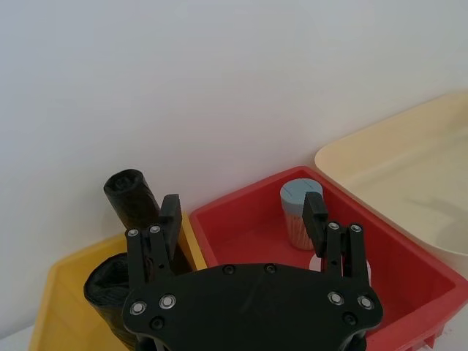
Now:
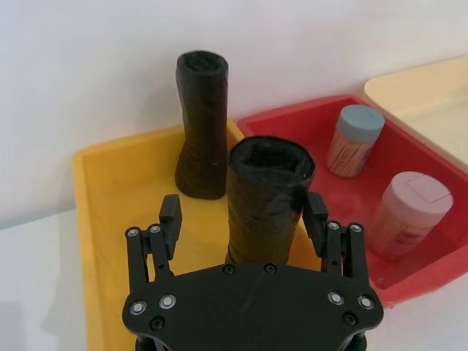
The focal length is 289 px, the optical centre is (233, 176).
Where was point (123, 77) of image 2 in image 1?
[73, 201]
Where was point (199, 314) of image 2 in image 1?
on the gripper
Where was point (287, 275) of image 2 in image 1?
on the gripper
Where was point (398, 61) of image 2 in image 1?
[347, 125]
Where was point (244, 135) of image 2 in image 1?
[193, 227]
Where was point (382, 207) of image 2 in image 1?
hidden
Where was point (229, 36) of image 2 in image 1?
[157, 150]
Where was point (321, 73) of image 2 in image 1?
[264, 154]
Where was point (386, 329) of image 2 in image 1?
out of view
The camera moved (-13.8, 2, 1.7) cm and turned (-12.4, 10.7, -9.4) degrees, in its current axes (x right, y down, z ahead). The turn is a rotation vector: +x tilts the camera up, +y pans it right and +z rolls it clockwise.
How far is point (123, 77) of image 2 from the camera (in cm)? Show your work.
Same point in image 1: (73, 201)
Lens distortion: small
Without the rotation = (73, 201) rotated by (12.4, -10.7, 9.4) degrees = (-7, 102)
Disparity in x = -7 - 123 = -130 px
Pixels from centre = -7 - 233 = -240 px
Depth = (focal length * move right - pixels from centre * move ahead) / disparity = (289 * (-13.8) - (-240) * 1.7) / (-130) = (-3988.2 - (-408)) / (-130) = -3580.2 / (-130) = 27.5 cm
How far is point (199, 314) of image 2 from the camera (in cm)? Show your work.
Same point in image 1: it moves with the camera, so can't triangulate
Depth ~ 9.9 cm
